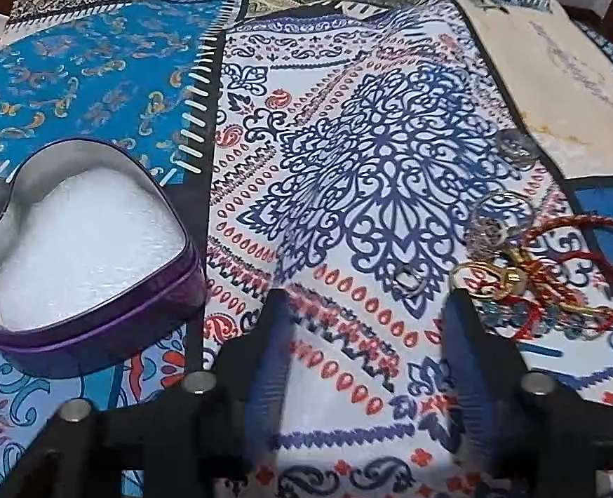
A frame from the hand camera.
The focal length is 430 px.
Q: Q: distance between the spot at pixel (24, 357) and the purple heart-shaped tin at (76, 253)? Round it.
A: 2 inches
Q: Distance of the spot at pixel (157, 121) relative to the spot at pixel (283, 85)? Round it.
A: 3 inches
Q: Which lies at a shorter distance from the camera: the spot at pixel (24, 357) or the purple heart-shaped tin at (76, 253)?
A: The spot at pixel (24, 357)
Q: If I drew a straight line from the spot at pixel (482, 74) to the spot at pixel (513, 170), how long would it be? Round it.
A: 3 inches
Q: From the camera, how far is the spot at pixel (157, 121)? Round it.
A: 9 inches
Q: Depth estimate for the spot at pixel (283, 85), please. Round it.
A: 10 inches
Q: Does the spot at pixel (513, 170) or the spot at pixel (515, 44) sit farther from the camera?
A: The spot at pixel (515, 44)
